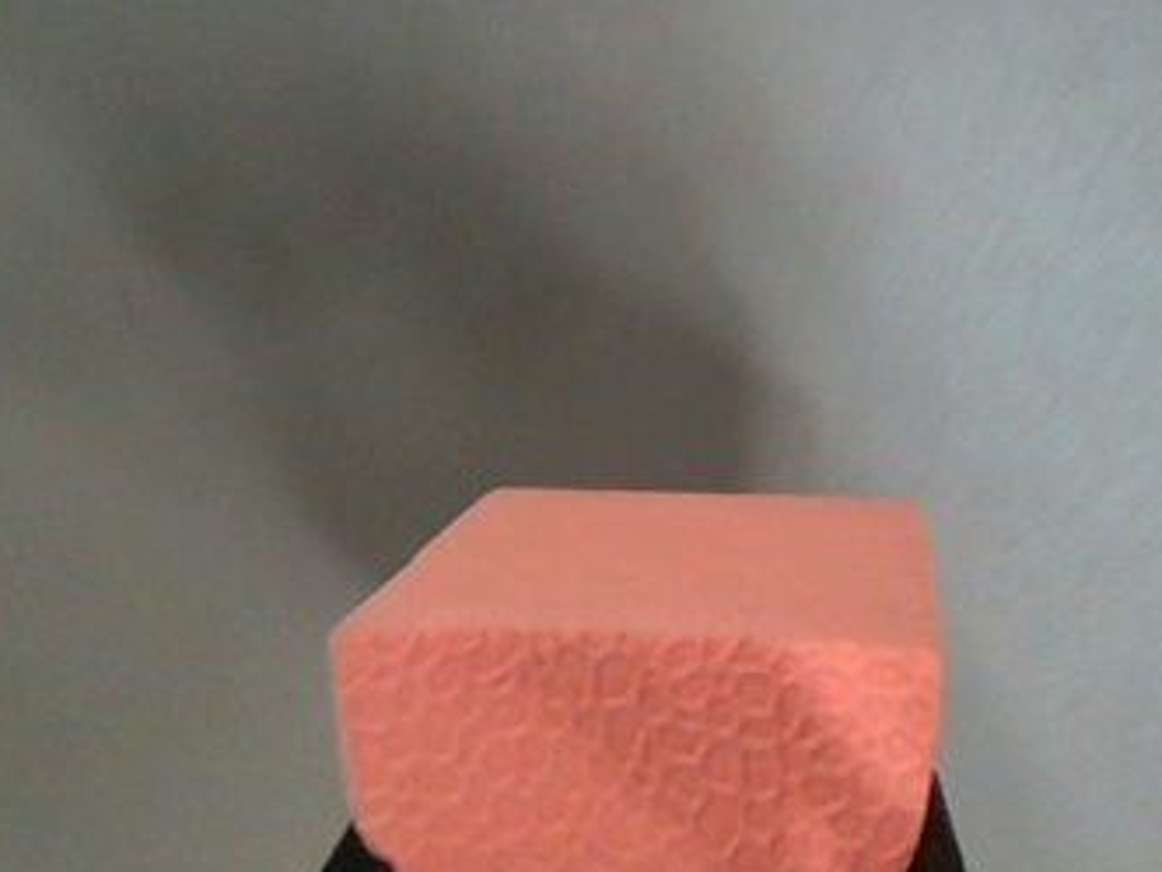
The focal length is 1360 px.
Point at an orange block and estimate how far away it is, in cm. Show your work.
Pixel: (642, 716)
Edge pixels: (358, 829), (918, 829)
Span in the image = 918 - 358 = 560 px
Physical span: about 5.3 cm
Depth = focal length * physical span / span in the image = 1360 * 5.3 / 560 = 12.9 cm
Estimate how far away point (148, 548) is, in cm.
25.5
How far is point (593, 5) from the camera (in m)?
0.239
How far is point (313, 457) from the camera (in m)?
0.252
